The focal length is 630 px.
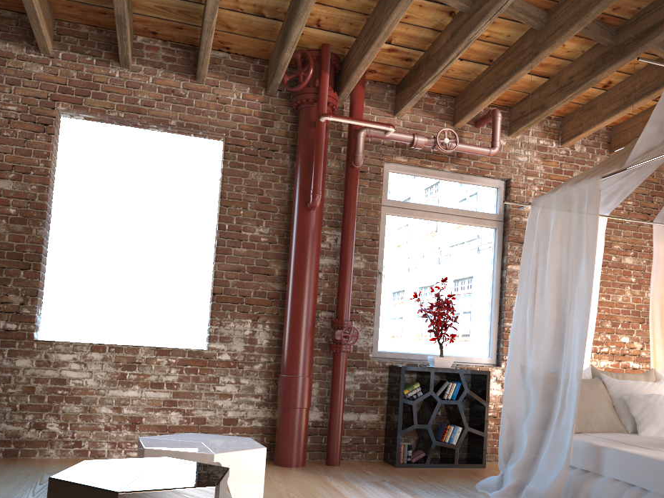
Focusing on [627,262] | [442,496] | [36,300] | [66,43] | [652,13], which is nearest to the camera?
[442,496]

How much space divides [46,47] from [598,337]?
5482mm

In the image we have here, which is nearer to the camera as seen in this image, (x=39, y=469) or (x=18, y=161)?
(x=39, y=469)

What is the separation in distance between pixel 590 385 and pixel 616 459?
92 centimetres

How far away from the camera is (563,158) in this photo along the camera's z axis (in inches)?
247

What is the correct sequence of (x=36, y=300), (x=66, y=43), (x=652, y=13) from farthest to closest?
(x=66, y=43) → (x=36, y=300) → (x=652, y=13)

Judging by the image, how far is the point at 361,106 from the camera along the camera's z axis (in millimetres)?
5501

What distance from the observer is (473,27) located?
443 centimetres

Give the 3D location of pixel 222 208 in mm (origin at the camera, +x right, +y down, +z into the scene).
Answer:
(-906, -332, 5311)

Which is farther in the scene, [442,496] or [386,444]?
[386,444]

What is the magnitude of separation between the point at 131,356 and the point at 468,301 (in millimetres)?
3033

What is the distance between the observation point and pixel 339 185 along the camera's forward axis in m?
5.61

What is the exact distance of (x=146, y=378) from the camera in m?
4.96

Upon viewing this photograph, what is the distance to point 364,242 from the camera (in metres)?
5.60

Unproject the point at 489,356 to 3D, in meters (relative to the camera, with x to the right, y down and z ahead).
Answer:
(1.50, 1.02, 5.88)

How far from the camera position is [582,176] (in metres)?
4.21

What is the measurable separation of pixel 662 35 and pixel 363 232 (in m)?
2.67

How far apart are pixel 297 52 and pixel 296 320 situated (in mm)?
2180

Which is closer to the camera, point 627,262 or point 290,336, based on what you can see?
point 290,336

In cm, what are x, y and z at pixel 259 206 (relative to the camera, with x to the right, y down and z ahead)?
(-61, -35, 539)

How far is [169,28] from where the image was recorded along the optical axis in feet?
17.0

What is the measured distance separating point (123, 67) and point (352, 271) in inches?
96.7

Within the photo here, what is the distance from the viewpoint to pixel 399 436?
514 cm
